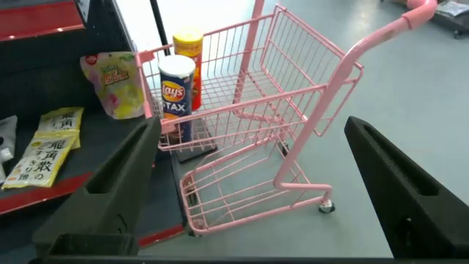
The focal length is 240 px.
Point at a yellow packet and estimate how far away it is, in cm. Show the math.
Location: (62, 119)
Endpoints: (38, 125), (79, 128)
Size in the image = sqrt((79 - 38)**2 + (128 - 125)**2) = 41 px
Actual size ~ 13.6 cm
Distance = focal length * actual size / size in the image = 240 * 13.6 / 41 = 79.6 cm
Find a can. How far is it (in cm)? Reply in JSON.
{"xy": [176, 65], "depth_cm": 44.9}
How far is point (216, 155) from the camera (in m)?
1.333
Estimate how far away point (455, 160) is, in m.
1.316
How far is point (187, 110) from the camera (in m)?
0.500
